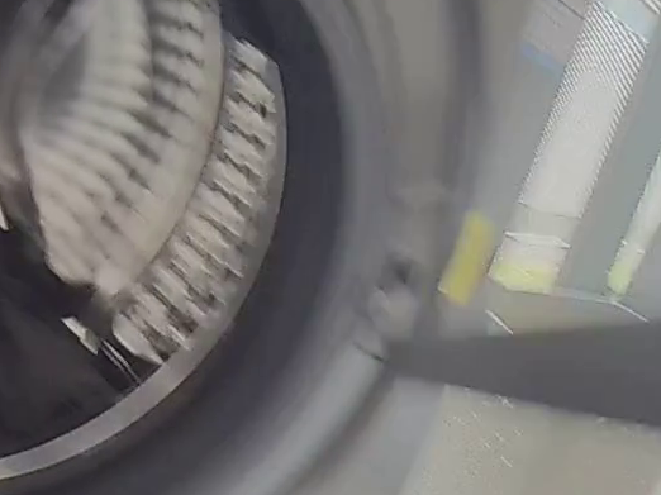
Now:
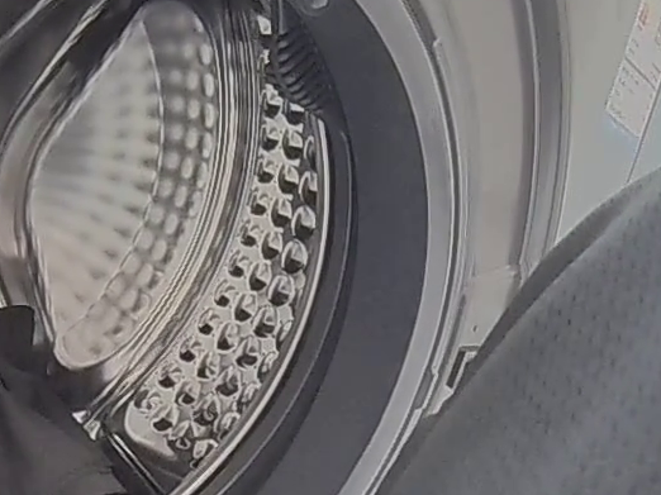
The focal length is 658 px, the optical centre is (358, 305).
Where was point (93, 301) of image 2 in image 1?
[86, 220]
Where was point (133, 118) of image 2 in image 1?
[124, 48]
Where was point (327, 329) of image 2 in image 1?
[279, 238]
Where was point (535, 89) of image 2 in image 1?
[457, 24]
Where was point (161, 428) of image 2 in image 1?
[145, 333]
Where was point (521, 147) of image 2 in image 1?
[446, 76]
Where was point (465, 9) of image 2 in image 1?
out of view
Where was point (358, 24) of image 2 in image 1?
out of view
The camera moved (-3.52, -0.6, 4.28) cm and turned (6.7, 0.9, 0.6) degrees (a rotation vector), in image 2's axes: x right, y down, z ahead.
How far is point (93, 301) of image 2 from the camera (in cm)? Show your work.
In image 1: (86, 220)
Lens distortion: too large to triangulate
Depth ≈ 50.6 cm
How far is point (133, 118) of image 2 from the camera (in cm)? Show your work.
In image 1: (124, 48)
Lens distortion: too large to triangulate
Depth ≈ 47.0 cm
